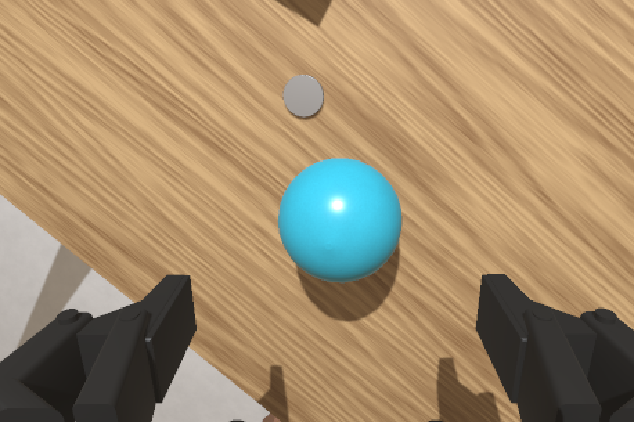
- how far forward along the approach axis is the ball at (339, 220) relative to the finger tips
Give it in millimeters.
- 45 mm
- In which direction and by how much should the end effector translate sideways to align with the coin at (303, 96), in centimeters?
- 1.6 cm to the left
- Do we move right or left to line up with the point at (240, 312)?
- left
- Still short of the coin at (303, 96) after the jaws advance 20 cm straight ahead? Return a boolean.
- false
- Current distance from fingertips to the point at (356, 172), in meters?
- 0.066 m
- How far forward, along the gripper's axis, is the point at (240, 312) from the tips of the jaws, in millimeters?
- 109 mm
